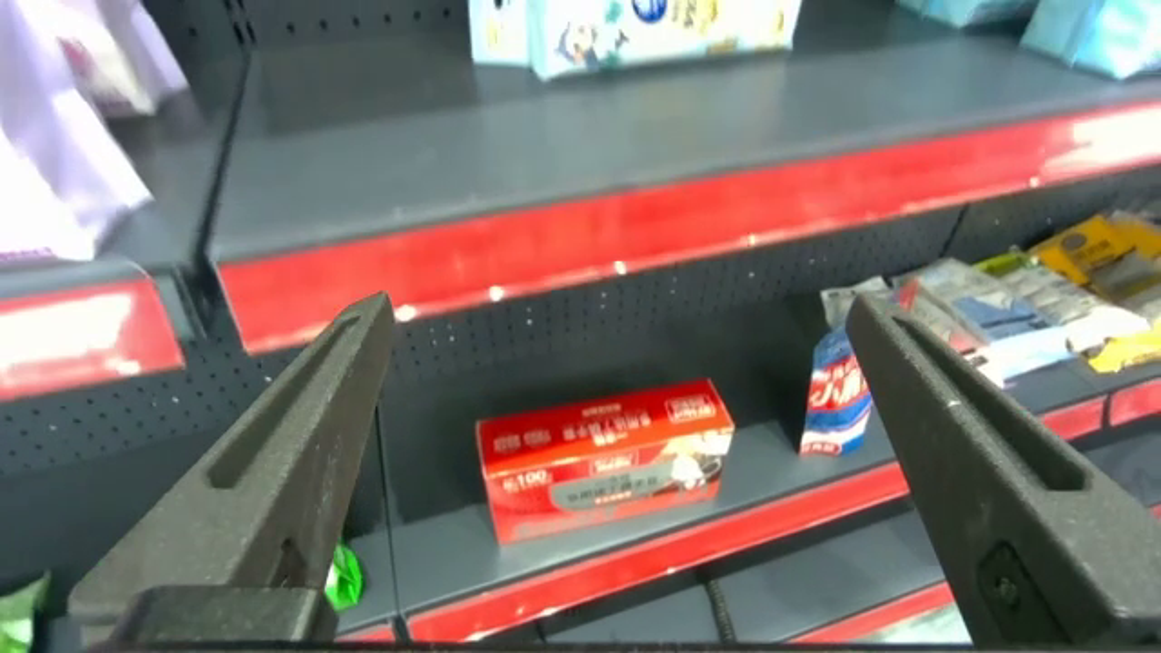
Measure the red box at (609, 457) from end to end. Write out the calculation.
Real span ≈ 23.8 cm
Endpoints: (487, 482), (732, 433)
Span in the image = sqrt((732 - 487)^2 + (482 - 433)^2) = 250 px
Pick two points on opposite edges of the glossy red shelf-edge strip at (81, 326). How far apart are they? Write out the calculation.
Real span ≈ 4.4 cm
Endpoints: (74, 288), (92, 383)
Span in the image = sqrt((92 - 74)^2 + (383 - 288)^2) = 97 px
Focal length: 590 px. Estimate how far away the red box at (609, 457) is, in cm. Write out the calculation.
Distance = focal length * real span / span in the image = 590 * 23.8 / 250 = 56.2 cm
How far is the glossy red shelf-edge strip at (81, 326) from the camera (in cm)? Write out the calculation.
Distance = focal length * real span / span in the image = 590 * 4.4 / 97 = 26.8 cm
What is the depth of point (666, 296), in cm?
83.2
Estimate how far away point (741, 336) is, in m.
0.833
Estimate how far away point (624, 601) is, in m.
0.941
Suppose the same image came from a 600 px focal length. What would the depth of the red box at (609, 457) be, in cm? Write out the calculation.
Distance = focal length * real span / span in the image = 600 * 23.8 / 250 = 57.1 cm
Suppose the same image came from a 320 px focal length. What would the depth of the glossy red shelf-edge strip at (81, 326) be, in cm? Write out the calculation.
Distance = focal length * real span / span in the image = 320 * 4.4 / 97 = 14.5 cm
